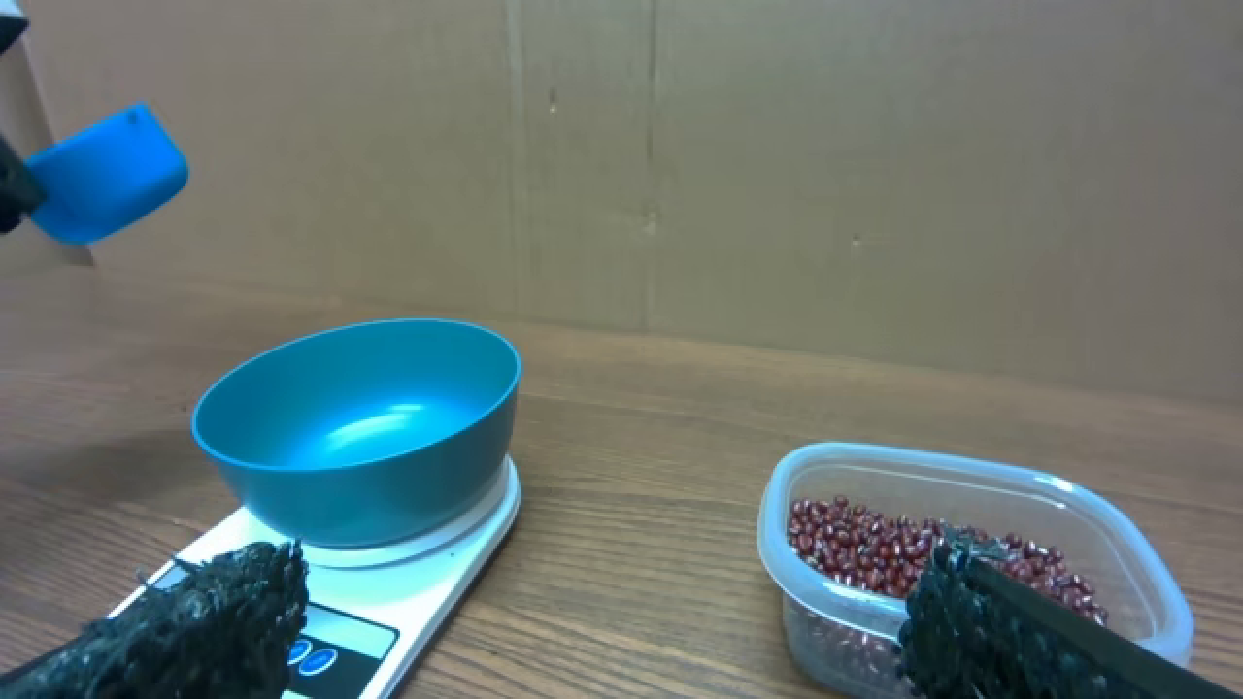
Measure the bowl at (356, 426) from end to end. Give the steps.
True size ≈ 13.4 cm
Edge pixels: (221, 471), (514, 397)
Apparent size = √((514 - 221)² + (471 - 397)²) = 302 px
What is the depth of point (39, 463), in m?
0.449
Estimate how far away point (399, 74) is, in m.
0.640
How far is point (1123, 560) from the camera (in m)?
0.270
